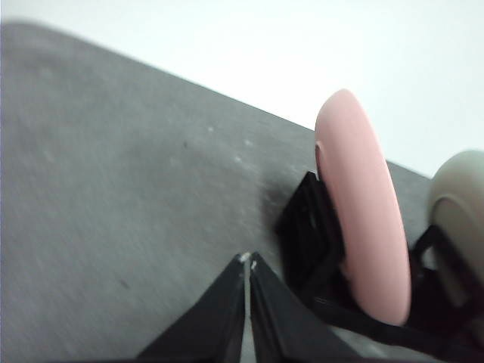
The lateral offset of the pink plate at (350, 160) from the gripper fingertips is seven centimetres to the right.
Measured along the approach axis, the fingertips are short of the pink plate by eleven centimetres.
